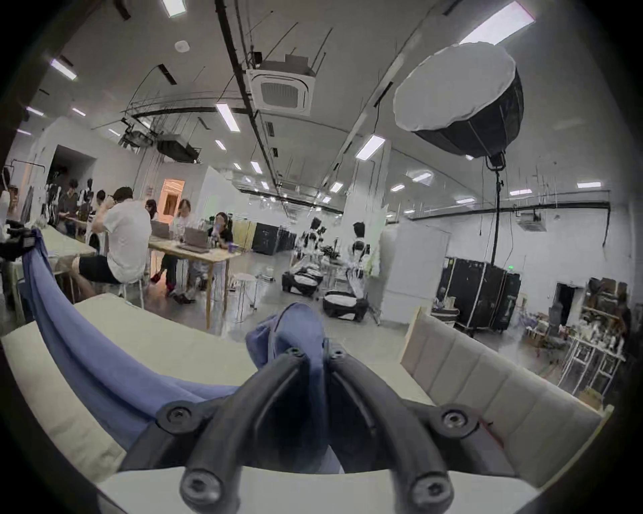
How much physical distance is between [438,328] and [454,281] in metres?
3.691

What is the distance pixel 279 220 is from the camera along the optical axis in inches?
315.95

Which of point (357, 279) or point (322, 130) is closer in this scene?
point (357, 279)

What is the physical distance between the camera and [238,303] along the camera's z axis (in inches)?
99.97

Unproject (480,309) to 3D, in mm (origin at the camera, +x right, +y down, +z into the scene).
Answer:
(3203, 1056, 2863)

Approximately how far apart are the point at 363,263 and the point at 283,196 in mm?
6330

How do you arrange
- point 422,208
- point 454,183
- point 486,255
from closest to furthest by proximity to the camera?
point 486,255
point 454,183
point 422,208

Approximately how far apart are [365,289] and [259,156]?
6561mm

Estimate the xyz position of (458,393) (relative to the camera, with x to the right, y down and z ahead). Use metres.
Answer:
(0.568, 0.567, 0.518)

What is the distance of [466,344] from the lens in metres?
0.599

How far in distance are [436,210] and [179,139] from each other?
34.304 ft

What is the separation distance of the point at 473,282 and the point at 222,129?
9235 mm

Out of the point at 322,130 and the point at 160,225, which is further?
the point at 322,130

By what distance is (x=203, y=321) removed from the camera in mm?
1756

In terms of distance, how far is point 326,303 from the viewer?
9.467 ft

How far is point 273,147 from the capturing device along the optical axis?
23.773 feet

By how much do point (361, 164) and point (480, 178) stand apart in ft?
15.599

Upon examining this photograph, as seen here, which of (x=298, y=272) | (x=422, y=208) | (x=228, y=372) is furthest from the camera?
(x=422, y=208)

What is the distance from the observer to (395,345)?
221.6cm

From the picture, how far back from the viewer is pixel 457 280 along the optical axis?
3509mm

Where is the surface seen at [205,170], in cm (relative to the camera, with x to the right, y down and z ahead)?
(-416.8, -311.9, 557.7)

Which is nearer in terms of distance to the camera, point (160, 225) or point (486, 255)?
point (160, 225)

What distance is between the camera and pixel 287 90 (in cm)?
211.8
